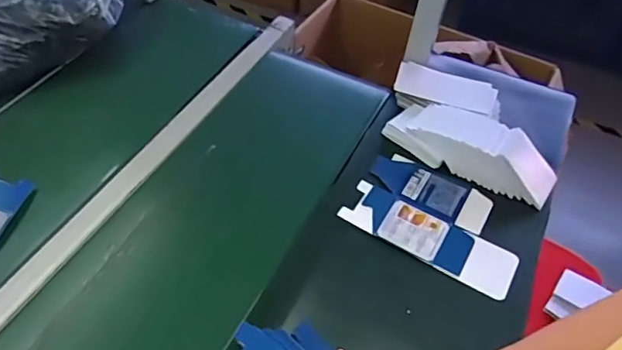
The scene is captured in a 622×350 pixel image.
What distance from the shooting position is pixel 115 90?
1.017 meters

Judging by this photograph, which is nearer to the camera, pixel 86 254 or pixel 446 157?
pixel 86 254

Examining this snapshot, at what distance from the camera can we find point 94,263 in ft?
2.134

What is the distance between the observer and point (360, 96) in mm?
936

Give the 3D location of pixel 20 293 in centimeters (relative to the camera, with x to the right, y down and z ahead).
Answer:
(-36.1, 14.8, 61.6)

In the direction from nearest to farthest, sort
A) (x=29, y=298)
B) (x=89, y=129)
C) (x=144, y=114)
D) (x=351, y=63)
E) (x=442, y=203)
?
(x=29, y=298) → (x=442, y=203) → (x=89, y=129) → (x=144, y=114) → (x=351, y=63)

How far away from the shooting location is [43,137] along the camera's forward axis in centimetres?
88.6

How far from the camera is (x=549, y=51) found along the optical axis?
208.8 centimetres

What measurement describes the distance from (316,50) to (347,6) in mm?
149

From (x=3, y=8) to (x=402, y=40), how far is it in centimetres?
98.4

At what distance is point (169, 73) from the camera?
3.566 ft

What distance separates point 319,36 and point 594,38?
1181 millimetres

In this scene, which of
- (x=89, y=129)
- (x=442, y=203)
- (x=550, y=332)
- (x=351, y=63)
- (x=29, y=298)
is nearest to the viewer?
(x=550, y=332)

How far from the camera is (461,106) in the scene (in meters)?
0.819

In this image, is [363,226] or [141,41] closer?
[363,226]

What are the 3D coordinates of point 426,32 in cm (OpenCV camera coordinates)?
(20.3, -25.1, 89.4)

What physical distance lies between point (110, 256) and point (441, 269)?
43.5 centimetres

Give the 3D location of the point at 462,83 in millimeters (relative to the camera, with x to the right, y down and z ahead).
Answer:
(253, -154, 858)

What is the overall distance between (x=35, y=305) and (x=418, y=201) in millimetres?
527

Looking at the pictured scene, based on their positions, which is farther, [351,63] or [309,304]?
[351,63]

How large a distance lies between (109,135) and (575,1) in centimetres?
168.9

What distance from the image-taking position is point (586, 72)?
2185mm

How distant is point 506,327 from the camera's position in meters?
0.630
